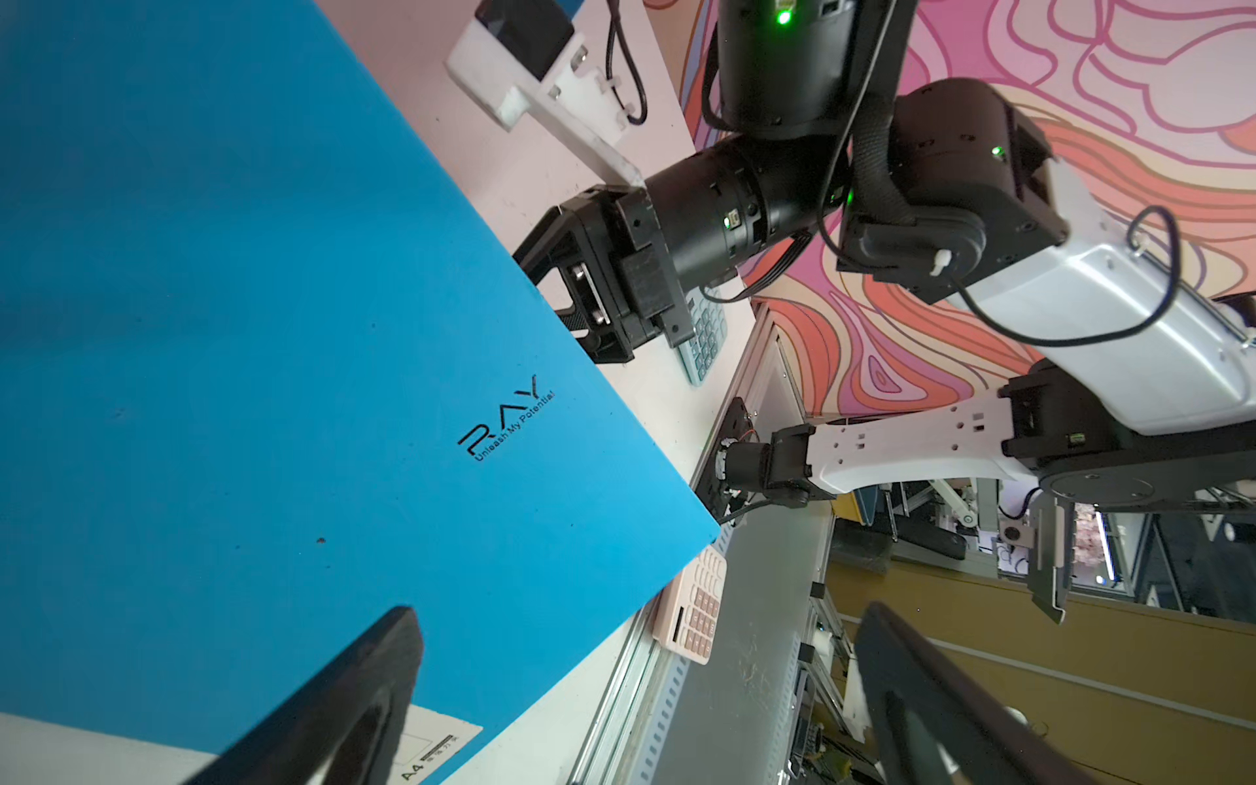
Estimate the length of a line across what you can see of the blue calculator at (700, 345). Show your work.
Actual span ≈ 10.3 cm
Edge pixels: (694, 384), (709, 300)
Span in the image = √((709 − 694)² + (384 − 300)²) = 85 px
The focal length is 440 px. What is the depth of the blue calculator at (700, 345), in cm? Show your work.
Distance = focal length × actual span ÷ span in the image = 440 × 10.3 ÷ 85 = 53.3 cm
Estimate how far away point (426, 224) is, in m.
0.128
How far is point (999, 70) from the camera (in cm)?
45.8
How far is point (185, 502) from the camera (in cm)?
13.9
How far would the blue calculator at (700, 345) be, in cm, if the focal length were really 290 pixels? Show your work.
Distance = focal length × actual span ÷ span in the image = 290 × 10.3 ÷ 85 = 35.1 cm
